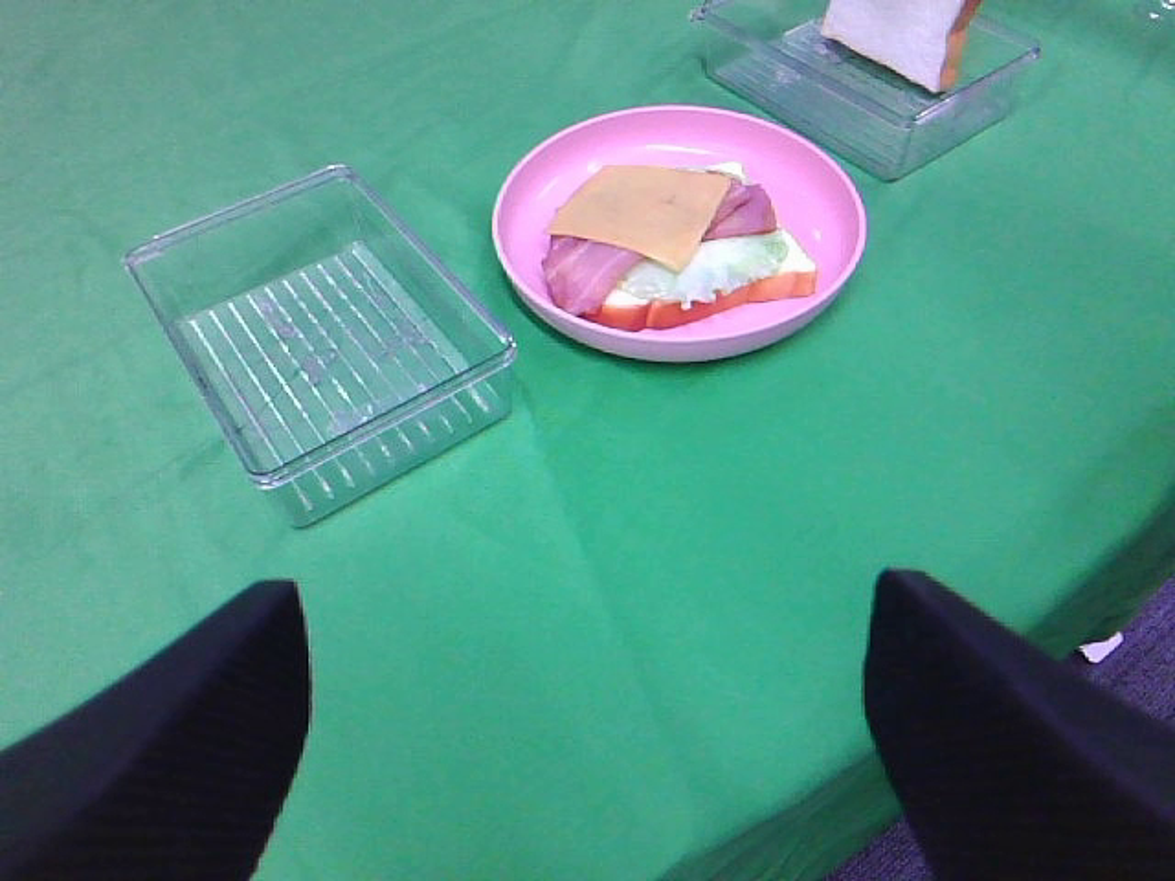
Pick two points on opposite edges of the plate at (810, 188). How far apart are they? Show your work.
Real size ≈ 20.5 cm
Opposite edges: (492, 233), (865, 233)
Apparent size = 865 − 492 = 373 px
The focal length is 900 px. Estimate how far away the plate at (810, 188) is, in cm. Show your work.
Depth = focal length × real size ÷ apparent size = 900 × 20.5 ÷ 373 = 49.5 cm
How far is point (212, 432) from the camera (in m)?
0.46
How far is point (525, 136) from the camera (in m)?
0.62
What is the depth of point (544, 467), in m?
0.44
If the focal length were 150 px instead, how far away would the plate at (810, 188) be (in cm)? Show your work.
Depth = focal length × real size ÷ apparent size = 150 × 20.5 ÷ 373 = 8.2 cm
